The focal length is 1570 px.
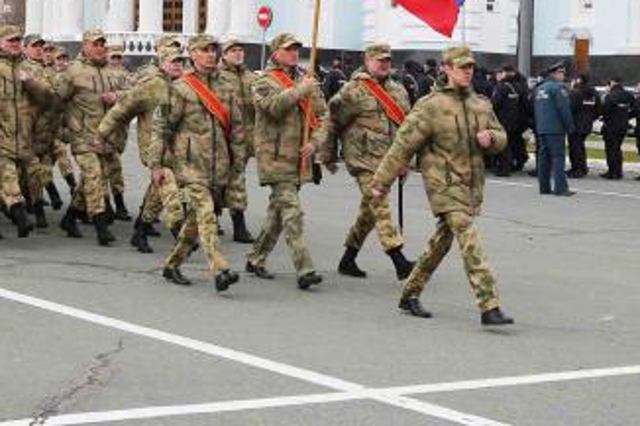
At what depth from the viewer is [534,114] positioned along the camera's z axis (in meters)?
23.4

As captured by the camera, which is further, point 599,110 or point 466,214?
point 599,110

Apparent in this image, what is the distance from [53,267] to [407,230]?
5.10 meters

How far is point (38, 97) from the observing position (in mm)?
14919

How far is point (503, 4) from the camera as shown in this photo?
5436cm

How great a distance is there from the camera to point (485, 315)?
33.6 ft

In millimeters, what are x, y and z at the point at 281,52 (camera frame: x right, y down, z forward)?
(-297, -1251, 12239)

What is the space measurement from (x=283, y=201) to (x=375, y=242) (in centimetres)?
358

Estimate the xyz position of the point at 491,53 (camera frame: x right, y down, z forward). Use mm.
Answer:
(5927, -5487, 54111)

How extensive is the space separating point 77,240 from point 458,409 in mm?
7916

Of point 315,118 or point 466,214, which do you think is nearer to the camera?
point 466,214

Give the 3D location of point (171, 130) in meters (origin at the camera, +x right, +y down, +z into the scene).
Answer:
(-1.10, -0.61, 11.71)

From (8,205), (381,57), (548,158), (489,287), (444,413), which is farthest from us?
(548,158)

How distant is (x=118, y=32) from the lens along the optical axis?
2292 inches

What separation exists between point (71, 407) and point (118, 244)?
24.0 feet

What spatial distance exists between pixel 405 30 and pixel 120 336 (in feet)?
144

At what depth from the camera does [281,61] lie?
12287mm

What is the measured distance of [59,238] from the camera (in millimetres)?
15084

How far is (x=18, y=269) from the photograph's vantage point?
12.6 meters

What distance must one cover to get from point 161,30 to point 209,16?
10.5 feet

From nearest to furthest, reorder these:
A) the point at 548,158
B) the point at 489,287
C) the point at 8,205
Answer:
the point at 489,287 < the point at 8,205 < the point at 548,158

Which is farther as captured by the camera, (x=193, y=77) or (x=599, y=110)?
(x=599, y=110)

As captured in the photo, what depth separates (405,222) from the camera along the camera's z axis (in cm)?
1764
